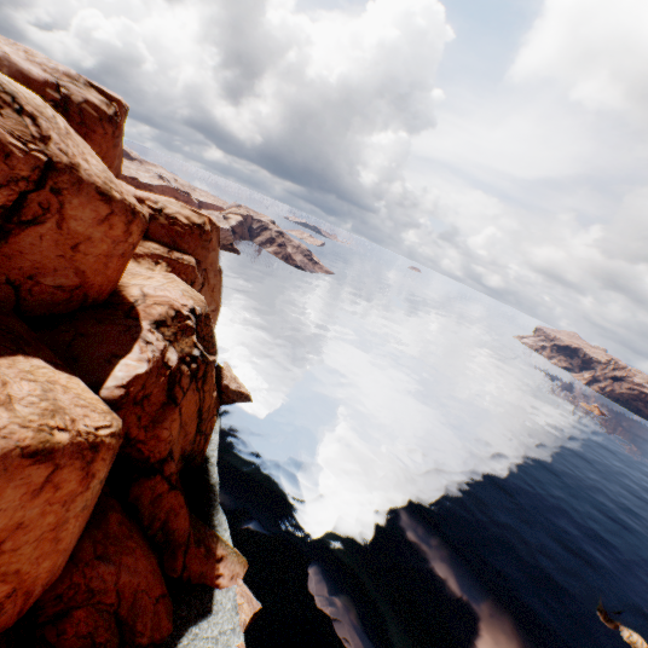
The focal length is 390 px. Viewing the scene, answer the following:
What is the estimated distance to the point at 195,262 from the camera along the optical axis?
4459cm

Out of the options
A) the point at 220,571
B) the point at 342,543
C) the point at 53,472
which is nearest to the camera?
the point at 53,472

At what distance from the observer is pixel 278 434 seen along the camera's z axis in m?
47.7

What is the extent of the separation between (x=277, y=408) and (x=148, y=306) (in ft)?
93.5

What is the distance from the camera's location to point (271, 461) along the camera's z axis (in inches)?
1686

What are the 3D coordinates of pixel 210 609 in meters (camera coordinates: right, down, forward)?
(-7.47, 18.65, 26.20)

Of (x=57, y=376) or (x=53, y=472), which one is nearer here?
(x=53, y=472)

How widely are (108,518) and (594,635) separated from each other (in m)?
47.2

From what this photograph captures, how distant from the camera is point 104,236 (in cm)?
2469

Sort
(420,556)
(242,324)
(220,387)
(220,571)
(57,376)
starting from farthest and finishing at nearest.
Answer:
1. (242,324)
2. (220,387)
3. (420,556)
4. (220,571)
5. (57,376)

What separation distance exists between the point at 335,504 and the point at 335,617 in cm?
1123

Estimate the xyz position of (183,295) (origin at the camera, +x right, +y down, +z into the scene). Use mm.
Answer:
(-11789, -2402, 31658)

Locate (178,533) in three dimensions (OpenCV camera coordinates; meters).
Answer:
(-9.98, 14.23, 26.83)

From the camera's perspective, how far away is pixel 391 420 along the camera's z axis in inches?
2530

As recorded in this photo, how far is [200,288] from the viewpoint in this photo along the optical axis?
4713 centimetres

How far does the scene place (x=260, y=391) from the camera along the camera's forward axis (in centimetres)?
5488

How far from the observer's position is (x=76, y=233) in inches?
902

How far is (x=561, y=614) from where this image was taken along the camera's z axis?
41646mm

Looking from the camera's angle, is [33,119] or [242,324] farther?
[242,324]

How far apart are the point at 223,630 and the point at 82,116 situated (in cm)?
3643

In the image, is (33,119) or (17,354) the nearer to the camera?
(17,354)

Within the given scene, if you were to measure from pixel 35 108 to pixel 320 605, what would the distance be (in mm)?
38772

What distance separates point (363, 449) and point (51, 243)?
142 ft
